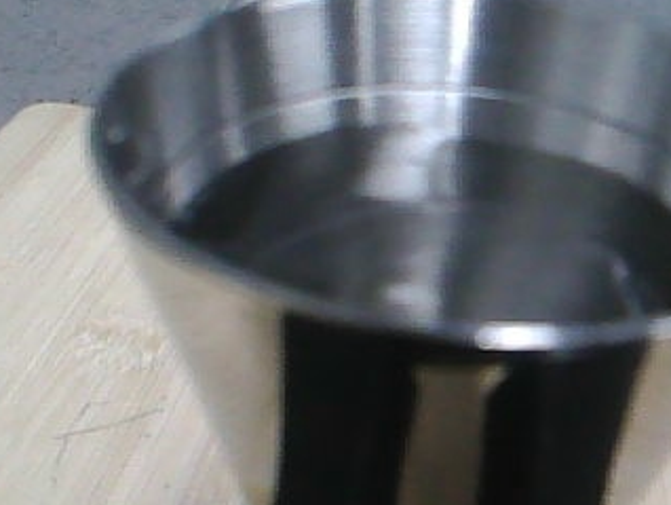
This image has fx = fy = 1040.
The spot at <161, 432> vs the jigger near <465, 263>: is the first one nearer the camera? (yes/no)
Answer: no
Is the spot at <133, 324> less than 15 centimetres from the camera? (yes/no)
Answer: no
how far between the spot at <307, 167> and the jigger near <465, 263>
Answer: The distance is about 15 millimetres.
